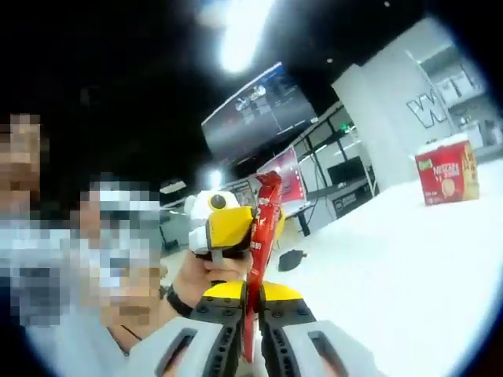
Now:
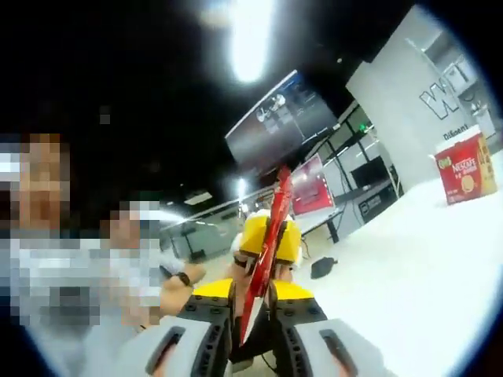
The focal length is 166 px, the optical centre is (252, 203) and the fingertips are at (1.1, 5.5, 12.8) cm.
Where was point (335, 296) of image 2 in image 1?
[305, 289]
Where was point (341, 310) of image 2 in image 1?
[316, 304]
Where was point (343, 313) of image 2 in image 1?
[320, 307]
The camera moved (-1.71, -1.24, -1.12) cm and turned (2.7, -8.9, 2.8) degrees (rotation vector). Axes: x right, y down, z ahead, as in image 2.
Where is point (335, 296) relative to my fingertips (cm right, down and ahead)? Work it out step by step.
Same point in image 1: (305, 289)
Lens distortion: too large to triangulate
Estimated depth ≈ 27.3 cm
Right of the camera ≈ 17.3 cm
Down from the camera ≈ 19.4 cm
Offset = (right, down, depth) - fingertips = (17.3, 19.4, 27.3) - (1.1, 5.5, 12.8) = (16.2, 13.9, 14.5) cm
Between the fingers? no
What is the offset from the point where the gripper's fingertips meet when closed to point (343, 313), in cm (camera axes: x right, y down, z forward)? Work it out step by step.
Same point in image 1: (320, 307)
Lens distortion: too large to triangulate
Estimated depth ≈ 20.6 cm
Right of the camera ≈ 15.7 cm
Down from the camera ≈ 19.0 cm
Offset = (right, down, depth) - fingertips = (15.7, 19.0, 20.6) - (1.1, 5.5, 12.8) = (14.6, 13.5, 7.8) cm
Between the fingers? no
